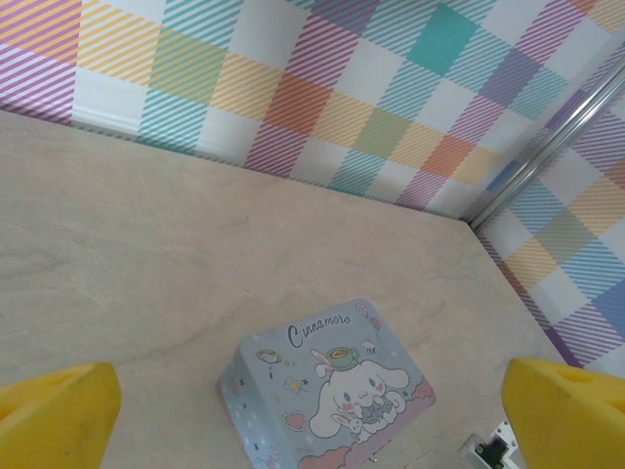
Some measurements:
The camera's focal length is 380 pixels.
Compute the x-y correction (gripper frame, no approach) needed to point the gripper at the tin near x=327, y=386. Right: 18 millimetres; down: 190 millimetres
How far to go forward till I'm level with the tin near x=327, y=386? 172 millimetres
